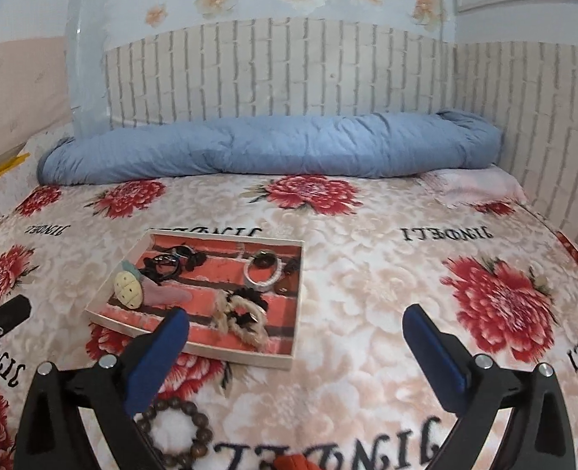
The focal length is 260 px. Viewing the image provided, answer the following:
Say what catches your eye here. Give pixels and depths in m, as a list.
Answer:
- tray (243, 356): 0.285 m

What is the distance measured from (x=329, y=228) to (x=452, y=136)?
1.924ft

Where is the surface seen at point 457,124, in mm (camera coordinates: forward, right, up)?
(765, 632, 414)

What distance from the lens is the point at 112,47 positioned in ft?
2.813

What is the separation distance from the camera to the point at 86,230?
0.545m

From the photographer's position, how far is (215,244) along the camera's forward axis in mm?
493

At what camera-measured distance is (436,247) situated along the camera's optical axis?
0.499m

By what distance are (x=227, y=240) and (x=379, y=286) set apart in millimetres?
289

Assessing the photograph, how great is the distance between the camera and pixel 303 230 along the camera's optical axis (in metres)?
0.538

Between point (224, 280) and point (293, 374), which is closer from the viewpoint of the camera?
point (293, 374)

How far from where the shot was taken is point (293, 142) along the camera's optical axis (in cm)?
81.2

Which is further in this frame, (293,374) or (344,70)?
(344,70)

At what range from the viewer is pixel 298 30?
0.905 m

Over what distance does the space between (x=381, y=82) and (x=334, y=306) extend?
1.117 metres

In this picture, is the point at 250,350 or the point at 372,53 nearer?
the point at 250,350

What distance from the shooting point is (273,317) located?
14.44 inches

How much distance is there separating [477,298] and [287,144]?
2.276 feet

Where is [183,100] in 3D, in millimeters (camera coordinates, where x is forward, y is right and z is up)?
(1073, -519, 647)
